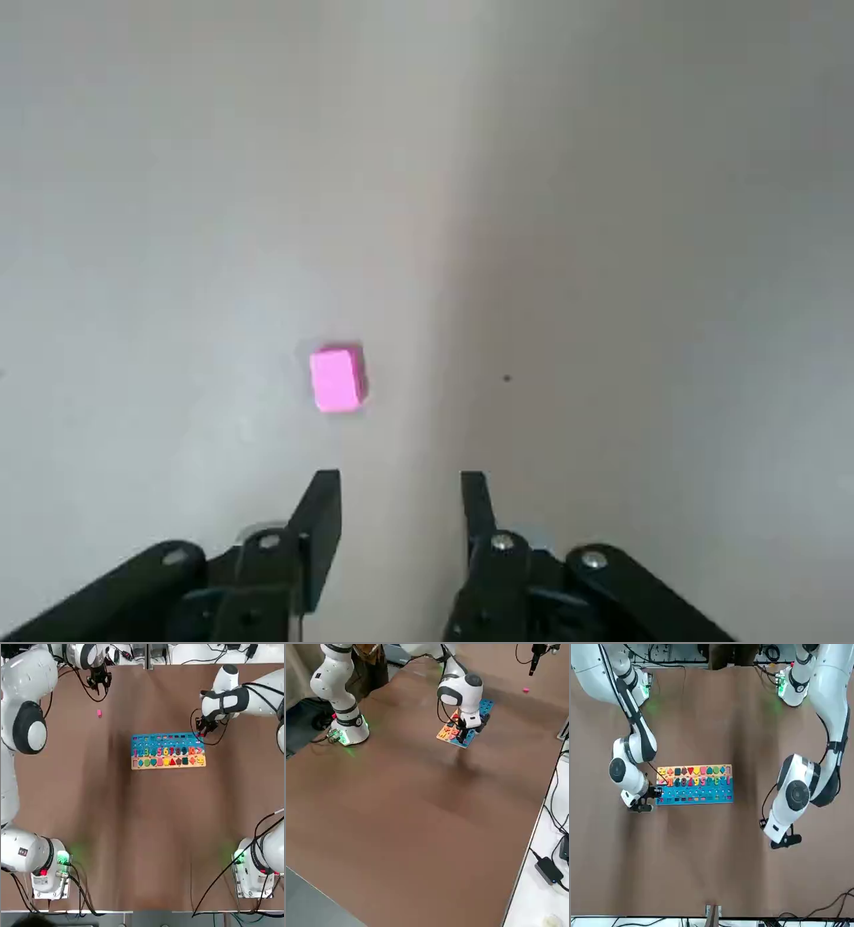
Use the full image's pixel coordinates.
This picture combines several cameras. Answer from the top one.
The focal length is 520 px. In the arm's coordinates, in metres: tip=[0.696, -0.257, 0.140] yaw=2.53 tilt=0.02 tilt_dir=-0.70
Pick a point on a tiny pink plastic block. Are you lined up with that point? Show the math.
Tiny pink plastic block: at (336, 377)
Where the gripper would land: (424, 386)
Offset right in the picture ≈ -0.047 m
Offset up in the picture ≈ 0.008 m
Picture right, in the arm's axes = (cos(yaw), sin(yaw)) = (cos(2.53), sin(2.53)) = (-0.819, 0.574)
Picture up, in the arm's axes = (-sin(yaw), cos(yaw)) = (-0.574, -0.819)
Move = offset right × picture right + offset up × picture up = -0.047 × (-0.819, 0.574) + 0.008 × (-0.574, -0.819) = (0.034, -0.034) m
Goal = tip + move = (0.696, -0.257) + (0.034, -0.034) = (0.730, -0.291) m
Length of the move = √(0.034² + (-0.034)²) = 0.048 m
Lined up (within 0.02 m)? 0.048 ≥ 0.02, so no
